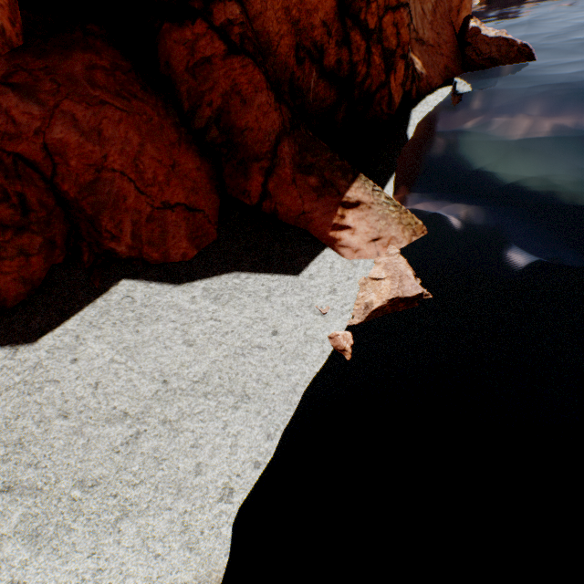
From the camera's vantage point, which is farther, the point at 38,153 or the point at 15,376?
the point at 38,153

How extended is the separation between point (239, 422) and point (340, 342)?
3.35 metres

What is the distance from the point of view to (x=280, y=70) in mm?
12641

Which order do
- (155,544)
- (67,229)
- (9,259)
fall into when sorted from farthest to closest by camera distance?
(67,229)
(9,259)
(155,544)

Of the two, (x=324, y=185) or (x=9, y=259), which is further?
(x=324, y=185)

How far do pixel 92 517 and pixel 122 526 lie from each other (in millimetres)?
633

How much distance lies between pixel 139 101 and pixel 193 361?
8918mm

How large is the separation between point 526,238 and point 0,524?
15562 millimetres

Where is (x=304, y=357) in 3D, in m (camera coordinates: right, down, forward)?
(0.34, 1.81, 8.09)

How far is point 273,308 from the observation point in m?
8.73

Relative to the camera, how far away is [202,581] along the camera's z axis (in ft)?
17.7

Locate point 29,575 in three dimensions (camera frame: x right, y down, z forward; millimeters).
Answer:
(-4710, 5087, 5242)

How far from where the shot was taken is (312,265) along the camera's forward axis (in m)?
9.78

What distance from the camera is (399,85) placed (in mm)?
16266

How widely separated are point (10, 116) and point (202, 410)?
9.61m

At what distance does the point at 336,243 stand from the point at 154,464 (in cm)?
815

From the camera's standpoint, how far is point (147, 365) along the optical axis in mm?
7402

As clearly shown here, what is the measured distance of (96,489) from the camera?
600cm

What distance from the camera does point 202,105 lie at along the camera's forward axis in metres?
10.5

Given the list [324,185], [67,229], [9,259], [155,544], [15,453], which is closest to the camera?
[155,544]

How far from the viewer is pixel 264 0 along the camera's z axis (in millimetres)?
11117

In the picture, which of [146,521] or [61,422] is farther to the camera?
[61,422]

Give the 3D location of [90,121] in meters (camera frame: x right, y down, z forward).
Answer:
(-5.87, -4.96, 8.52)
